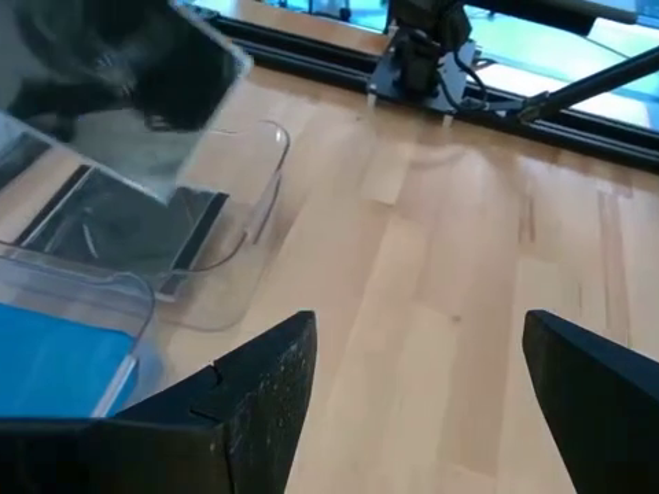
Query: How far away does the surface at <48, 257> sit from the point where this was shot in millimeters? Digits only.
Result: 430
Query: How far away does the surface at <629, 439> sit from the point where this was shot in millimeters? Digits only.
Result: 63
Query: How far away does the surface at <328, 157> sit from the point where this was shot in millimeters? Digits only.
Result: 543
